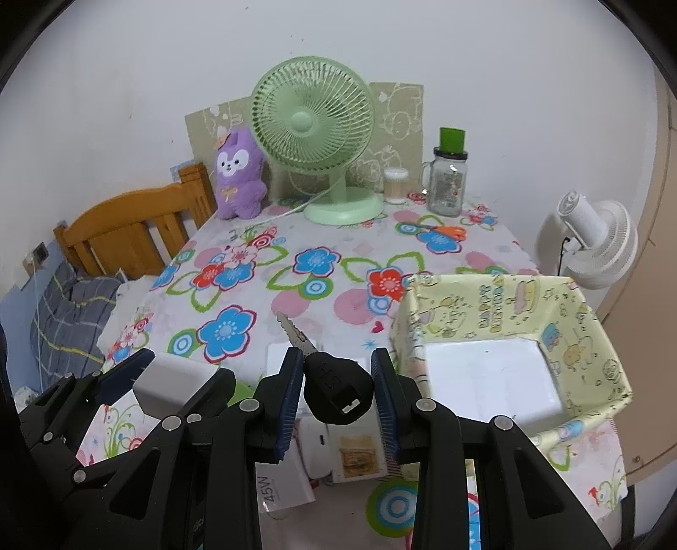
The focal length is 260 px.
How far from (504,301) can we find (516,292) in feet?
0.048

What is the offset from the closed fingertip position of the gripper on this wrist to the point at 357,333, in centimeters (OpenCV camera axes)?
(2.3, 1.4, 17.2)

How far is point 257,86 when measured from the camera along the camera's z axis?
1.046ft

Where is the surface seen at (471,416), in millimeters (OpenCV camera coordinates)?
(128, 120, 203)

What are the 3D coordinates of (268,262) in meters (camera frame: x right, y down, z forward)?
(-0.115, -0.046, 0.427)

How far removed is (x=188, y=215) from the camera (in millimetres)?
678

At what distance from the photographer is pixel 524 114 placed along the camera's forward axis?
16.73 inches

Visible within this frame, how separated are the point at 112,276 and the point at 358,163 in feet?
3.284

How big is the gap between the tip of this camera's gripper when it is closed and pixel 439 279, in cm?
12.8

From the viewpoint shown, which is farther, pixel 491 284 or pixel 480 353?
pixel 480 353

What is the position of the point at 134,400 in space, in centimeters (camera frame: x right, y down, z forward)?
(-25.8, 14.1, 23.6)

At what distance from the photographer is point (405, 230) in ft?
1.538

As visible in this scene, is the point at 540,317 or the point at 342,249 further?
the point at 342,249

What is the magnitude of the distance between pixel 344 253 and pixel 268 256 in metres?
0.131

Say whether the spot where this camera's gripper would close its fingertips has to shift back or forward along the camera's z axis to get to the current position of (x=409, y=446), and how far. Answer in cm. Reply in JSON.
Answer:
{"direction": "back", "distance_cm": 6.5}

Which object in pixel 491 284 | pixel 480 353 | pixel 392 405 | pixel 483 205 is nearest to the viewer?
pixel 392 405

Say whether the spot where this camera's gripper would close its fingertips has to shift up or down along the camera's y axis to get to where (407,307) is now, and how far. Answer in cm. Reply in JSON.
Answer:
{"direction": "up", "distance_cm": 2.3}

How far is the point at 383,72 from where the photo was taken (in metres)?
0.427

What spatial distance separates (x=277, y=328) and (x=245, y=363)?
6.1cm

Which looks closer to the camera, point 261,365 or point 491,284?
point 491,284

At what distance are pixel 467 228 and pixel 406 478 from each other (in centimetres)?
45.7

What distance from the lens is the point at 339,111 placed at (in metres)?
0.324

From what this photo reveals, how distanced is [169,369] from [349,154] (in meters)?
0.398

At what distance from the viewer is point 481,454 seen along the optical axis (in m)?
0.061

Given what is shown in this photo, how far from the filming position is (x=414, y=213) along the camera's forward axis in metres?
0.518

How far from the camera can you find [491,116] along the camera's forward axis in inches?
17.96

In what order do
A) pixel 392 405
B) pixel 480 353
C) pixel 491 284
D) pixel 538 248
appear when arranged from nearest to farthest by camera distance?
pixel 392 405 → pixel 491 284 → pixel 480 353 → pixel 538 248
